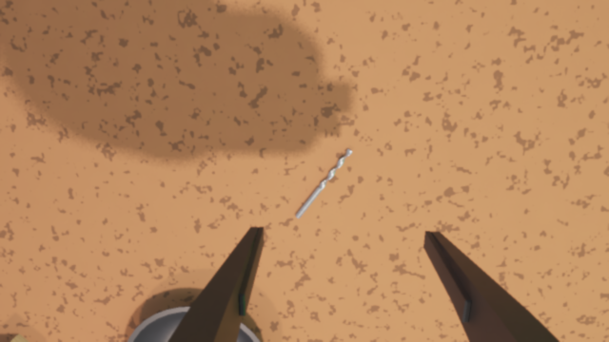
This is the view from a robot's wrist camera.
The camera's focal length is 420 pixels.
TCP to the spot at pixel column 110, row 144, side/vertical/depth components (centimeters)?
Left by 12.2 cm / up by 0.4 cm / forward by 10.3 cm.
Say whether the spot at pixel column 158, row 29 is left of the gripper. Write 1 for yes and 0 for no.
1
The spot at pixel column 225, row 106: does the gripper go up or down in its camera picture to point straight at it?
Up.
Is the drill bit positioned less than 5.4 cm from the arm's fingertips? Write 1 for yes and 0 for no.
0
